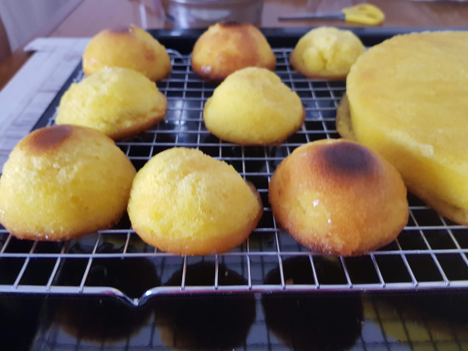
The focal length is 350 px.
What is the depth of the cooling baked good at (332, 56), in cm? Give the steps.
Endpoints: (291, 52), (363, 52)
True size: about 6.5 cm
Apparent size = 363 - 291 = 72 px
Depth = focal length * true size / apparent size = 350 * 6.5 / 72 = 31.6 cm
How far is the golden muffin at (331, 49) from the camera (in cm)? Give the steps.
Endpoints: (291, 52), (363, 51)
True size: about 6.6 cm
Apparent size = sqrt((363 - 291)^2 + (52 - 51)^2) = 72 px
Depth = focal length * true size / apparent size = 350 * 6.6 / 72 = 32.1 cm
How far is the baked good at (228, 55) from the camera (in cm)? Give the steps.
Endpoints: (191, 58), (275, 58)
True size: about 7.7 cm
Apparent size = 275 - 191 = 84 px
Depth = focal length * true size / apparent size = 350 * 7.7 / 84 = 32.1 cm
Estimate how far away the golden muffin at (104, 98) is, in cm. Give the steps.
Endpoints: (57, 107), (167, 107)
True size: about 8.0 cm
Apparent size = 167 - 57 = 110 px
Depth = focal length * true size / apparent size = 350 * 8.0 / 110 = 25.5 cm
